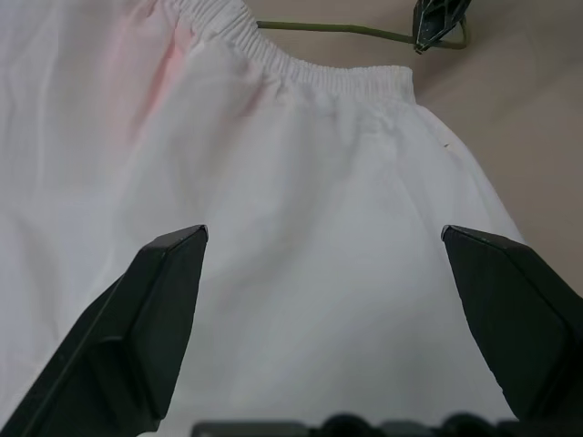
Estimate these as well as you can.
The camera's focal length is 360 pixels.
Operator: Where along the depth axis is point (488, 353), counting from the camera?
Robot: 8.2 centimeters
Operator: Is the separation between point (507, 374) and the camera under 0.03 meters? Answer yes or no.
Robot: No
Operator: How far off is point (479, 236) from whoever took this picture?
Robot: 9.0 centimeters
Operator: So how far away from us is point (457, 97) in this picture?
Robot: 26.6 centimeters
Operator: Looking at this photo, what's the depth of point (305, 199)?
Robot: 18.4 centimeters
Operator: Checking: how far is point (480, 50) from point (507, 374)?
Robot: 30.7 centimeters
